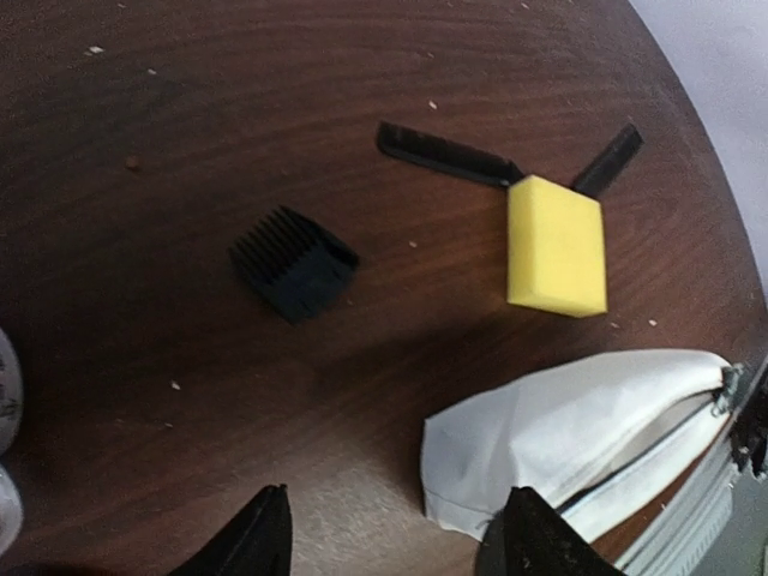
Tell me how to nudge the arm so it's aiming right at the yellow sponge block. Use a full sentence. The planar move that aligns the end effector with the yellow sponge block is 10.6 centimetres to the right and 2.9 centimetres up.
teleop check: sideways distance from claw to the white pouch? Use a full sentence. The side-to-side move that centers the gripper on the white pouch is 9.1 centimetres to the right.
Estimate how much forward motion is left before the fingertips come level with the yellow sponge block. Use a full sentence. The yellow sponge block lies ahead of the gripper tips, along the gripper axis, by 19.1 centimetres.
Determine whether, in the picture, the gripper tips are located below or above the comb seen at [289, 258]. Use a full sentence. In the picture, the gripper tips are below the comb seen at [289, 258].
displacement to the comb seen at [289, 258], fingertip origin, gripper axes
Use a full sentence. Reaching the comb seen at [289, 258] means the fingers travel 6.0 centimetres to the left, 1.8 centimetres up and 14.2 centimetres forward.
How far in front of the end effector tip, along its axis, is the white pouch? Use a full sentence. The fingertips would draw even with the white pouch after a forward move of 6.1 centimetres.
